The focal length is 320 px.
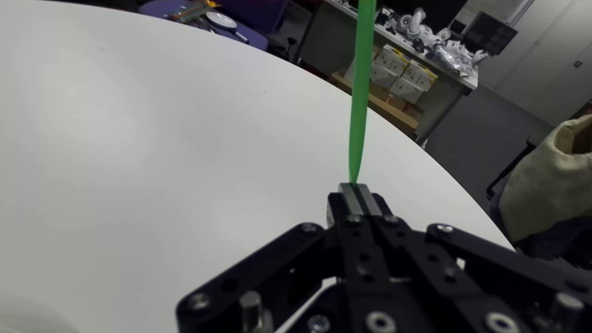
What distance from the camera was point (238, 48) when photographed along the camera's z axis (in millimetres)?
838

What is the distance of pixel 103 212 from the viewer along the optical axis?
359 mm

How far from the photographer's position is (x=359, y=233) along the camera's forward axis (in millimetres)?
114

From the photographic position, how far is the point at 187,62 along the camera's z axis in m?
0.678

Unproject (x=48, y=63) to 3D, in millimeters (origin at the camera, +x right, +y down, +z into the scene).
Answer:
(-386, -163, 503)

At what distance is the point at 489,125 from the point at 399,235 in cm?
469.9

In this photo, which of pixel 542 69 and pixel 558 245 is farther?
pixel 542 69

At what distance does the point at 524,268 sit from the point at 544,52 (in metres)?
6.623

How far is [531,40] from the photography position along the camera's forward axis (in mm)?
5033

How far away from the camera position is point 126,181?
40.0 centimetres

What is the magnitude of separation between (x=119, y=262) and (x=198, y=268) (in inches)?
3.14

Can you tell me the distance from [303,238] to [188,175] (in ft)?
1.200

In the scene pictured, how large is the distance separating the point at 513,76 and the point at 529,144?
4.877 m

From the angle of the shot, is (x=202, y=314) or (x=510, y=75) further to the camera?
(x=510, y=75)

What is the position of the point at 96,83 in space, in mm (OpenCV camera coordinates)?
(-316, -135, 515)

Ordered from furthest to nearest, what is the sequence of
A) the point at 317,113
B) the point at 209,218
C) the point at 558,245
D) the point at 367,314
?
the point at 558,245, the point at 317,113, the point at 209,218, the point at 367,314

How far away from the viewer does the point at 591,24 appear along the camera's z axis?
4707 mm

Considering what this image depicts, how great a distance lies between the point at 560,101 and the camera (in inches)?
210.60

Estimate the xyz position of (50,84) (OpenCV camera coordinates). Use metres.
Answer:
(-0.359, -0.122, 0.472)

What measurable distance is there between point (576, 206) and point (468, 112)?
3.321 meters

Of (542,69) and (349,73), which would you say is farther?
(542,69)

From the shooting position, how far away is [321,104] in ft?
2.580

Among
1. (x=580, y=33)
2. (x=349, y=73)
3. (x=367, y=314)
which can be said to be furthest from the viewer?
(x=580, y=33)
